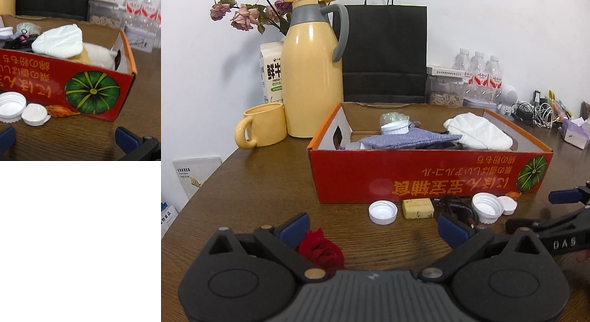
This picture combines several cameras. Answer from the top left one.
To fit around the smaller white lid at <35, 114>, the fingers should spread 2.8 centimetres.
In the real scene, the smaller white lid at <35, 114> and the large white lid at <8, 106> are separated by 3.3 centimetres, point to point.
